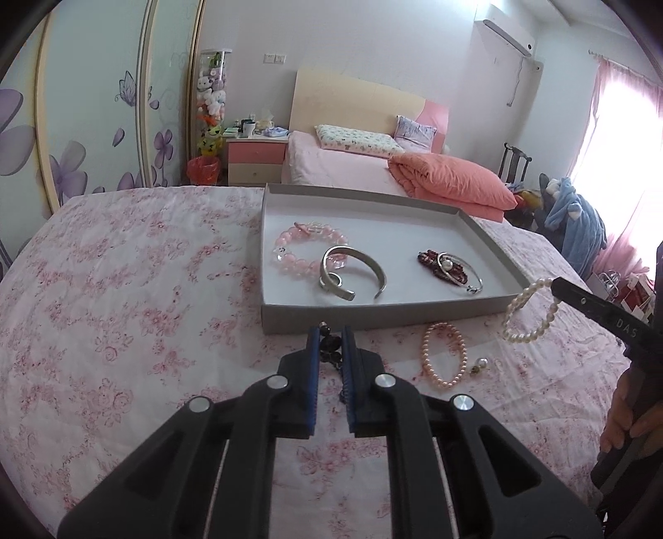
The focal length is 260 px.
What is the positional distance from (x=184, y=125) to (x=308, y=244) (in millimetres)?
2061

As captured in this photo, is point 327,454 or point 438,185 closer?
point 327,454

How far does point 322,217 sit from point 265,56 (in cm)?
203.8

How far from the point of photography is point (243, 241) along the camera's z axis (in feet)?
0.882

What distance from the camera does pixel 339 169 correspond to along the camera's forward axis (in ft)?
4.473

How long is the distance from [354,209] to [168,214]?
0.853 feet

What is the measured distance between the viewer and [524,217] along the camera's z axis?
6.135 feet

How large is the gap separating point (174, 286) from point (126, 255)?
89 millimetres

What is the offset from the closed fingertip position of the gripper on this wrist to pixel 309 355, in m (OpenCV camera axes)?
(-0.008, -0.002, -0.036)

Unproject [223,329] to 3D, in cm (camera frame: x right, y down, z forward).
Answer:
(-8.3, 4.6, 18.3)

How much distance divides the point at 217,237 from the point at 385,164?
1.606 metres

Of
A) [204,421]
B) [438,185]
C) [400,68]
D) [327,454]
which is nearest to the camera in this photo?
[204,421]

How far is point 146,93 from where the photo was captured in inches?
32.78

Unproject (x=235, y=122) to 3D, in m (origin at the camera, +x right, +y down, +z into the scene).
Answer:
(-0.788, -1.234, 1.761)

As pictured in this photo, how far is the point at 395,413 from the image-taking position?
0.063 m

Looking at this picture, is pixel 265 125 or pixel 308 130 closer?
pixel 265 125

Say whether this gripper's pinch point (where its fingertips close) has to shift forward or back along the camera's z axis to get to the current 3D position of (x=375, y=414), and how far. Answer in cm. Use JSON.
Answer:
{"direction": "back", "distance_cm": 6.4}

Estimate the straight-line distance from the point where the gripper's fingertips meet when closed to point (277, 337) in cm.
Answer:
7.2

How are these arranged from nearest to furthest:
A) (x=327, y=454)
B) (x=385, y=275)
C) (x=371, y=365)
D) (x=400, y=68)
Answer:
(x=371, y=365) → (x=327, y=454) → (x=385, y=275) → (x=400, y=68)

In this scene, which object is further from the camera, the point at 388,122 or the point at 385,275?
the point at 388,122

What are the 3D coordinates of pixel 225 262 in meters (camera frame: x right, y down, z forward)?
(-0.105, -0.008, 0.238)

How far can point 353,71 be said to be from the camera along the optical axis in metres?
1.651

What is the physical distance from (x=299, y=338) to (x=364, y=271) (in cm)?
10.7

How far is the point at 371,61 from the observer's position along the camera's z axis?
5.258 feet

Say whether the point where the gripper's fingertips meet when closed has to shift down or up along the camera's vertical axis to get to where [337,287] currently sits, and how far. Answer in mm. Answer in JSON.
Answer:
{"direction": "up", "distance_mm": 20}

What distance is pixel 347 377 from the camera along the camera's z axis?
0.085 metres

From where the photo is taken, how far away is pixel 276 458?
12.0 centimetres
